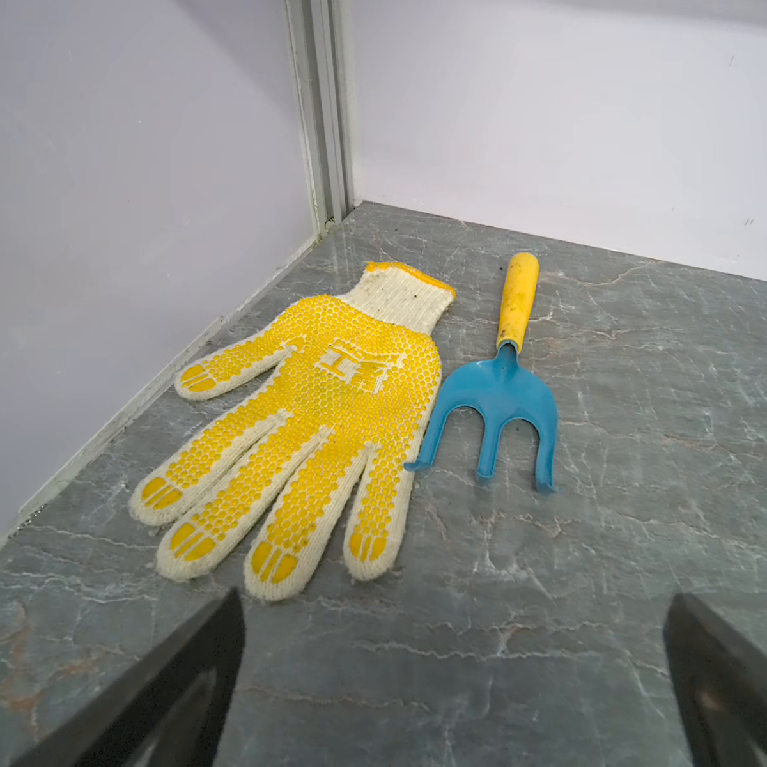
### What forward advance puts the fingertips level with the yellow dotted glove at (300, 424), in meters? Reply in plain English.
The approach-axis offset between the TCP and the yellow dotted glove at (300, 424) is 0.141m.

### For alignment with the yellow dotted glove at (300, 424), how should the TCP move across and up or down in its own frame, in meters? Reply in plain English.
In the end effector's frame, pointing the fingers straight at the yellow dotted glove at (300, 424) calls for a shift of 0.078m to the left and 0.043m down.

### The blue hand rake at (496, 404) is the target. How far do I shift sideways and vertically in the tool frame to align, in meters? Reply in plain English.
Aligning the claw with the blue hand rake at (496, 404) in the gripper's frame takes 0.034m to the right and 0.041m down.

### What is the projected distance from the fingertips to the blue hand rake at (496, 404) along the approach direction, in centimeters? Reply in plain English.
Along the tool axis, the blue hand rake at (496, 404) sits beyond the tool tip by 15.9cm.

